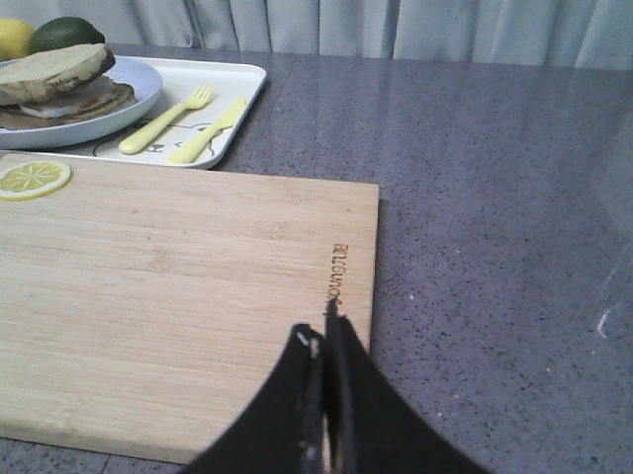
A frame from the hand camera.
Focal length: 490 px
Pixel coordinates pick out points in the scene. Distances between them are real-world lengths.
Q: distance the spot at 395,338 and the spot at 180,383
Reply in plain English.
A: The vector from the spot at 395,338 to the spot at 180,383 has a length of 12.7 centimetres.
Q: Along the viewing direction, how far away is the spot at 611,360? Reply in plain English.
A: Along the camera's viewing axis, the spot at 611,360 is 28.5 centimetres out.
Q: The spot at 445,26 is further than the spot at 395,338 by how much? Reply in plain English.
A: The depth of the spot at 445,26 exceeds that of the spot at 395,338 by 38.9 centimetres.
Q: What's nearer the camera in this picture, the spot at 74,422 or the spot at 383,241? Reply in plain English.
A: Of the spot at 74,422 and the spot at 383,241, the one in front from the camera's view is the spot at 74,422.
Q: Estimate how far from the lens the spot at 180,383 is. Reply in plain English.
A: The depth at the spot at 180,383 is 25.1 centimetres.
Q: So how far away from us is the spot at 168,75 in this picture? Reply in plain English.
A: The range from the camera to the spot at 168,75 is 63.3 centimetres.
